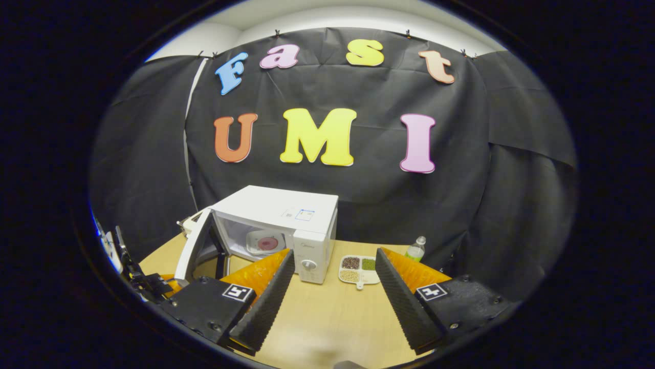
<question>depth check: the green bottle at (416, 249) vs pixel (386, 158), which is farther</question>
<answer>Pixel (386, 158)</answer>
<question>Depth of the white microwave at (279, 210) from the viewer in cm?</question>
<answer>Around 50.6 centimetres</answer>
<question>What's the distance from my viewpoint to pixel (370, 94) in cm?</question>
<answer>Around 64.2 centimetres</answer>
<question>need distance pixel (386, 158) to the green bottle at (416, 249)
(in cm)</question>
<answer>Around 46.9 centimetres</answer>
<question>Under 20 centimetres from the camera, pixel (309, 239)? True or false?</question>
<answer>False</answer>
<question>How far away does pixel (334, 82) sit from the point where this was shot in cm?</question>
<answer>Around 64.7 centimetres</answer>
